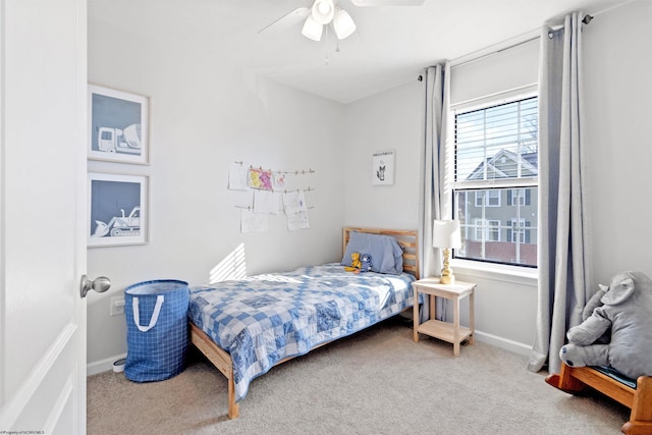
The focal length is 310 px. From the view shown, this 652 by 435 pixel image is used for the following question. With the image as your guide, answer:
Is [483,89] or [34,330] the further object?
[483,89]

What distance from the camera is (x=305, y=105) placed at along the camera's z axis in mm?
3793

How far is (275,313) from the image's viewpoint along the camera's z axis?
2.12m

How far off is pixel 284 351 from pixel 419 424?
0.92 meters

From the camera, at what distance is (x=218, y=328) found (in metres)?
2.05

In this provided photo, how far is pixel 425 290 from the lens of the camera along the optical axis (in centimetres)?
287

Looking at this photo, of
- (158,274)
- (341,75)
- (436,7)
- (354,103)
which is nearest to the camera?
(436,7)

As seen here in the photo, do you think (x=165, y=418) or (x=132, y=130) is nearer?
(x=165, y=418)

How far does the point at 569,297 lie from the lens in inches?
92.0

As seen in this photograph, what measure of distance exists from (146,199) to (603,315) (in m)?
3.40

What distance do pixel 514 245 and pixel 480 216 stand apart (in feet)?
1.30

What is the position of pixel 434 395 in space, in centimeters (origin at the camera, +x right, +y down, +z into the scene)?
(73, 120, 209)

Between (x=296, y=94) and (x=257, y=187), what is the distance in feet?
4.18

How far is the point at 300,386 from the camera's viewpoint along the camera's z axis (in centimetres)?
217

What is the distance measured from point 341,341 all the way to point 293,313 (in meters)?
0.94

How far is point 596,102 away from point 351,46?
6.33ft

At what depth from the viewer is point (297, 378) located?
2.28 m

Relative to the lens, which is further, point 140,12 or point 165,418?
point 140,12

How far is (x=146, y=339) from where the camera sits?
7.19 ft

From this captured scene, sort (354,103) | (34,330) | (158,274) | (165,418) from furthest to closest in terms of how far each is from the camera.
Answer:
(354,103), (158,274), (165,418), (34,330)

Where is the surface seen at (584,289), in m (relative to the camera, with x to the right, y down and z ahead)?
(1.85, 0.52, 2.22)

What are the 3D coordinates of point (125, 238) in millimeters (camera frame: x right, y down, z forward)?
(-1588, 170, 2467)

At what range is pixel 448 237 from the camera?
2.83m
